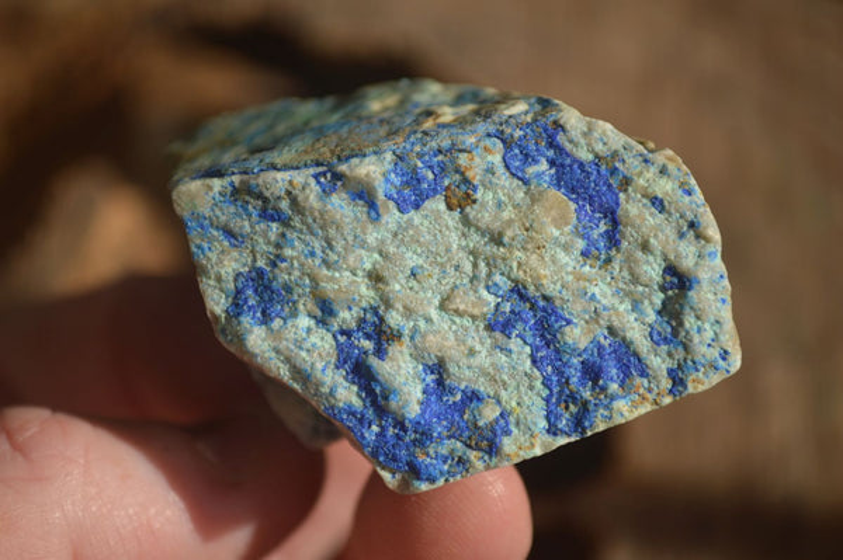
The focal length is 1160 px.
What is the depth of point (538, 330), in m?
0.105
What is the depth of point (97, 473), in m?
0.116
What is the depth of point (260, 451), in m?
0.131
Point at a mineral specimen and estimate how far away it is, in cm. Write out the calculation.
Location: (455, 270)
Edge pixels: (186, 223), (729, 320)
Apparent span = √((729 - 186)² + (320 - 223)²) = 552 px
True span ≈ 5.0 cm
Depth = focal length · true span / apparent span = 1160 · 5.0 / 552 = 10.5 cm
